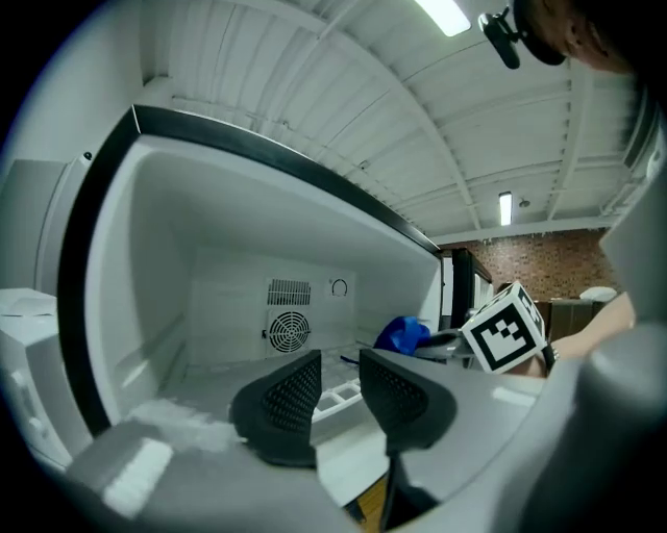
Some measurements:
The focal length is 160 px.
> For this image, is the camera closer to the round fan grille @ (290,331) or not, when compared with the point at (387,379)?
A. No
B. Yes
A
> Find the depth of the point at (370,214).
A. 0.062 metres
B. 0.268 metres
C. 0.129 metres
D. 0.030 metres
C
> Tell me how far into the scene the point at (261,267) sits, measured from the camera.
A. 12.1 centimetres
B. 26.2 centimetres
B
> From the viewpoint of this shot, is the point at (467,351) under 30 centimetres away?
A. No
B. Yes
B
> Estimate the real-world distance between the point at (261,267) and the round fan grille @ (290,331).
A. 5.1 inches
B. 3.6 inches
A
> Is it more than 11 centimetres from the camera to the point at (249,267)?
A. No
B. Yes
B
